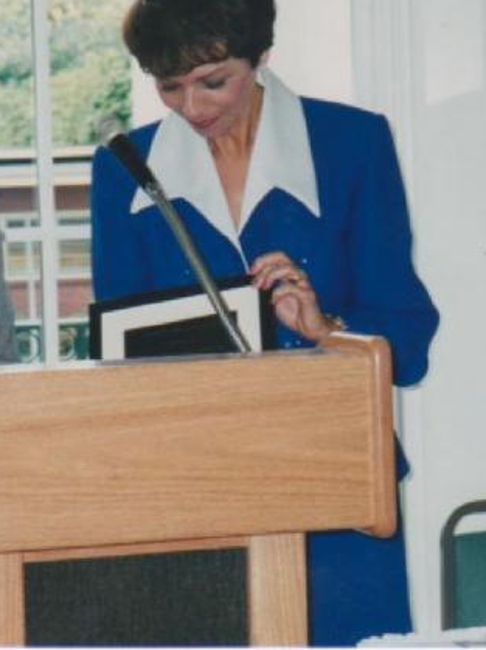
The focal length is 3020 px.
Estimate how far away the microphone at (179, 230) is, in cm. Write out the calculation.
Edges: (113, 134), (252, 351)
Real span parallel to the image plane ≈ 28.8 cm
Apparent span = √((252 − 113)² + (351 − 134)²) = 258 px
Depth = focal length × real span ÷ apparent span = 3020 × 28.8 ÷ 258 = 337.1 cm
